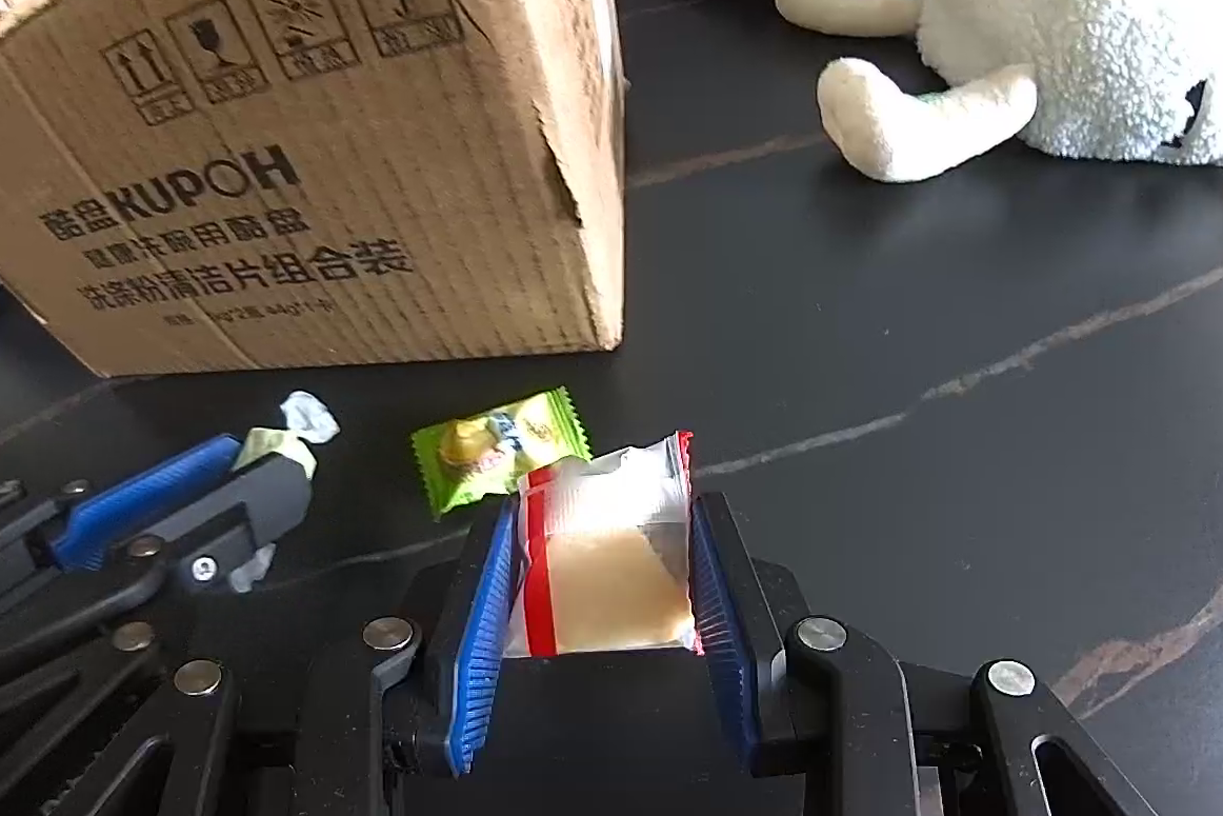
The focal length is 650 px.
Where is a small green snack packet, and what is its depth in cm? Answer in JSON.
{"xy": [466, 459], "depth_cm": 16.7}
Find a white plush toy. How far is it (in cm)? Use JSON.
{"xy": [1109, 26], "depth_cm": 16.5}
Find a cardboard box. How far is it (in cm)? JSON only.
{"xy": [315, 113], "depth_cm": 12.1}
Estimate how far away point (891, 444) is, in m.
0.164
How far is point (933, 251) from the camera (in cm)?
20.2
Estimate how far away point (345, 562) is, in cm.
16.7
